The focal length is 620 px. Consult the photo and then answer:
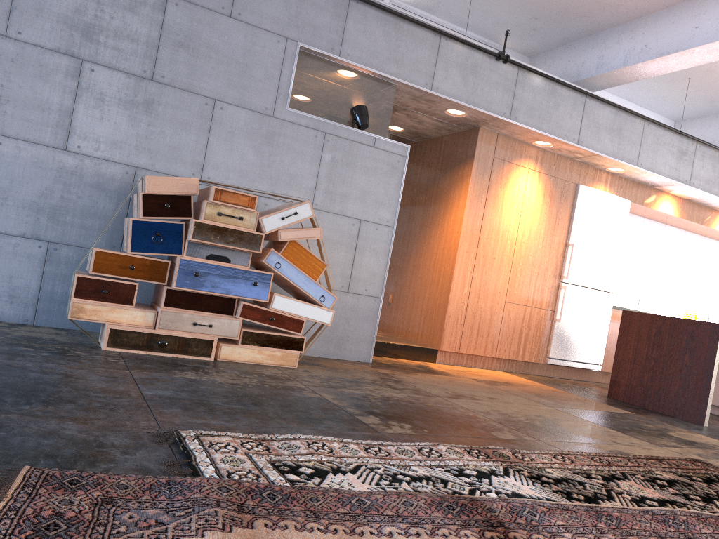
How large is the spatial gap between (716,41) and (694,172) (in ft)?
8.90

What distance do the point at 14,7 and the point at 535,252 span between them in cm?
566

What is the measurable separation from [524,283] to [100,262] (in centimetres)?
487

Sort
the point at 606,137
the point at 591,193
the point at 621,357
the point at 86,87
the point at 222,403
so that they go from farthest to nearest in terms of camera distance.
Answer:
1. the point at 591,193
2. the point at 606,137
3. the point at 621,357
4. the point at 86,87
5. the point at 222,403

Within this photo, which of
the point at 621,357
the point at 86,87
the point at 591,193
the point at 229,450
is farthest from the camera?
the point at 591,193

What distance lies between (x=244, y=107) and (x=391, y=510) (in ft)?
13.5

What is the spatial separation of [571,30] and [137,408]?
6290 mm

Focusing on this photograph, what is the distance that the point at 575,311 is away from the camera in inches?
308

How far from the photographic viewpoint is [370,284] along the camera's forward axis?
19.5ft

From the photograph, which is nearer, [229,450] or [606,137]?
[229,450]

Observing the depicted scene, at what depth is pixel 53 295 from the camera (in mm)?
4702

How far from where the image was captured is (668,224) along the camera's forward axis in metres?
9.40

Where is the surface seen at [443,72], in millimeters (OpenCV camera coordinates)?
(567, -2084, 6155)

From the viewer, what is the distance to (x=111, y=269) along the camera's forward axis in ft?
14.0

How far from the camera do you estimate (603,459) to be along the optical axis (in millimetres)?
3419

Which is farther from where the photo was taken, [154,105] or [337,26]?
[337,26]

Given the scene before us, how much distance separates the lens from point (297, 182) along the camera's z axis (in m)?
5.54

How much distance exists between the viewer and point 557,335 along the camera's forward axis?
774cm

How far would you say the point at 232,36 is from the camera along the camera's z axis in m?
5.17

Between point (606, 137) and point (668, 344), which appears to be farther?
point (606, 137)

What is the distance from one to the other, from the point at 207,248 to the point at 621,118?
5240mm

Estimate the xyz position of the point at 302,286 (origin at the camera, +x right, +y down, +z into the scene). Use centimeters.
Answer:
(-65, 3, 485)

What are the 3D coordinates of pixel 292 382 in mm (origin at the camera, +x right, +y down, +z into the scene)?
(-628, 670, 4177)
